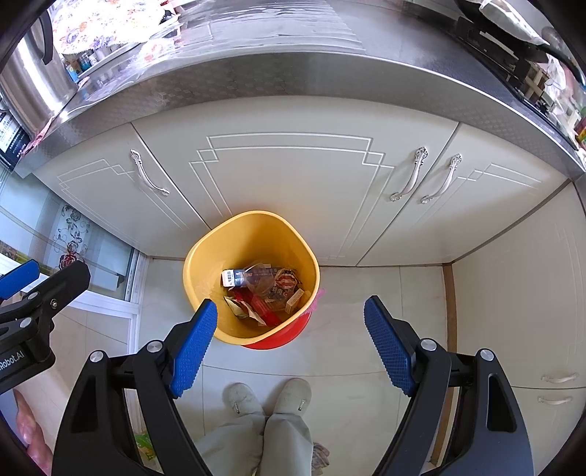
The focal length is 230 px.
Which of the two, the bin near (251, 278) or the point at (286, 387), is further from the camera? the point at (286, 387)
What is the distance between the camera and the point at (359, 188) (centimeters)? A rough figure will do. 35 cm
